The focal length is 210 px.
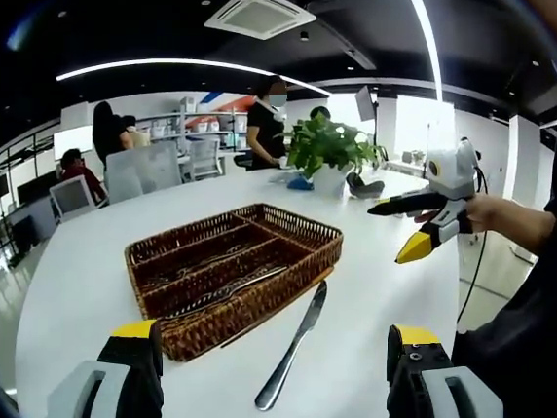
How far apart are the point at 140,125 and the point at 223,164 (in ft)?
8.729

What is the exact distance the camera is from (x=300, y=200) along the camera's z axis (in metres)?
0.740

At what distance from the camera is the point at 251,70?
3733mm

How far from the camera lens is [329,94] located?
14.948ft

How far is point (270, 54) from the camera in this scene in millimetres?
3222

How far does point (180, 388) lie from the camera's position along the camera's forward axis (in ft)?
0.436

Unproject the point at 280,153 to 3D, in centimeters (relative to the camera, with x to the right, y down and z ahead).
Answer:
(1.8, -41.1, 148.5)

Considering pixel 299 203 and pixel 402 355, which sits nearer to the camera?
pixel 402 355

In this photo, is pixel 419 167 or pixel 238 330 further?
pixel 419 167

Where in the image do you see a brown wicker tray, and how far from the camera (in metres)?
(180, 339), 0.158 metres

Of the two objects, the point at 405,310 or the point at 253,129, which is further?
the point at 253,129

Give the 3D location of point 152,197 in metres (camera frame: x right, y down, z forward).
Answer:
(-0.578, -0.064, 0.818)

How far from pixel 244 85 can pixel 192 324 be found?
541.2 cm

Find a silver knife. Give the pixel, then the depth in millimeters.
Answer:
(293, 352), 193 millimeters

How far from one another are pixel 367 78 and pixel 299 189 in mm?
4133

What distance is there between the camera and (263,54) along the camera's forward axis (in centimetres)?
321.7

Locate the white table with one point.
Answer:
[81, 285]

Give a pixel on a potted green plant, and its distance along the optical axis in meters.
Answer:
[329,149], 0.697 meters

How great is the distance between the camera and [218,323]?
7.54 inches

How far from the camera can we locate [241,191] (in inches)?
33.49

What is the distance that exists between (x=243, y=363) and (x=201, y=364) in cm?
4.9
